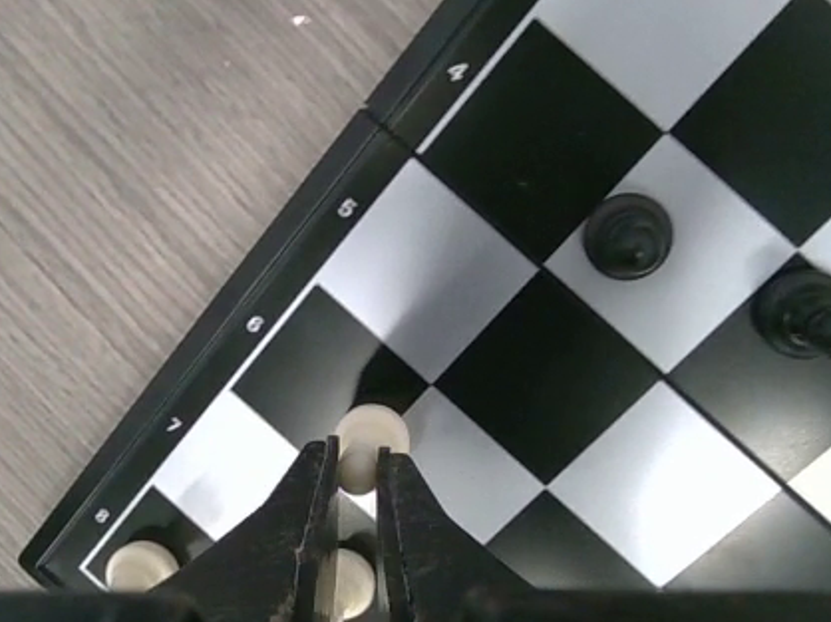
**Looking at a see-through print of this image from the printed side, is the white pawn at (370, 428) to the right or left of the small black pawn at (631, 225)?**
Left.

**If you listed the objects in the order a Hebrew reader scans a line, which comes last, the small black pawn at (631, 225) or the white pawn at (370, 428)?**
The white pawn.

